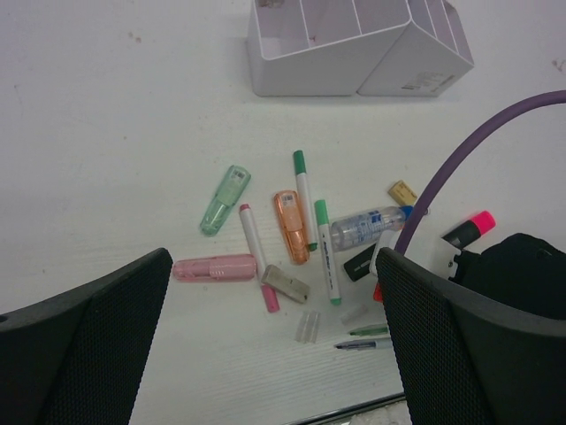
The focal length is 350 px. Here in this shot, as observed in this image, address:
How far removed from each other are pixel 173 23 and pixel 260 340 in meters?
0.401

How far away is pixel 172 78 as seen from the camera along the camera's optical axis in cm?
41.6

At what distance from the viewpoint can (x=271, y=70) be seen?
1.275 ft

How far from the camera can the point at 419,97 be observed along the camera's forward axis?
19.94 inches

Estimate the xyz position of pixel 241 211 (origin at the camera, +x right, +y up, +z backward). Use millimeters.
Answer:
(-52, 5, -388)

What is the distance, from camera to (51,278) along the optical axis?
33.0 cm

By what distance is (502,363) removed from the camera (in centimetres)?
6.5

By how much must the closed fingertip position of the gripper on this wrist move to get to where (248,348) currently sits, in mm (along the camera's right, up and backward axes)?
(-33, -114, -210)

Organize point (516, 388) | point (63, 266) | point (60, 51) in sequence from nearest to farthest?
point (516, 388) → point (63, 266) → point (60, 51)

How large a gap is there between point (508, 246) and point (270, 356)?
255 mm

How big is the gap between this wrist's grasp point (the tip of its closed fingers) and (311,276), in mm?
254

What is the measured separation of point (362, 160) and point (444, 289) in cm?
37.2

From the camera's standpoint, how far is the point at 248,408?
0.343 metres

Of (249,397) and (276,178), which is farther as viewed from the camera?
(276,178)

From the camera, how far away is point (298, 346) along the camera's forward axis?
1.217ft

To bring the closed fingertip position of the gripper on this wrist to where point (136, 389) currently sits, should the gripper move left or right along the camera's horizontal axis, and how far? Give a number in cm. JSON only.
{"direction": "left", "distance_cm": 4.4}

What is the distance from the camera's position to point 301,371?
0.365 metres

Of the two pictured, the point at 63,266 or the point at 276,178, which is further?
the point at 276,178

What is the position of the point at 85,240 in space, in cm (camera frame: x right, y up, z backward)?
(-20.6, -2.5, -34.6)

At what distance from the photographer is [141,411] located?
1.051 ft

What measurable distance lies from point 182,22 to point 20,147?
24.3cm

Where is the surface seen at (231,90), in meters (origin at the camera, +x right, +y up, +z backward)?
(-0.072, 0.156, -0.431)

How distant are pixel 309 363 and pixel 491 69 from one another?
54.2cm

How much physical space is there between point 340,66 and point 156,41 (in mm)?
228

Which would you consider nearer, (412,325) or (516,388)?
(516,388)

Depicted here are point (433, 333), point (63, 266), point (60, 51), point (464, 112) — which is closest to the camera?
point (433, 333)

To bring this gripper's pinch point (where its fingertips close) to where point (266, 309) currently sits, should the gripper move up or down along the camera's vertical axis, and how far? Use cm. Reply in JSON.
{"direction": "down", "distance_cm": 7.7}
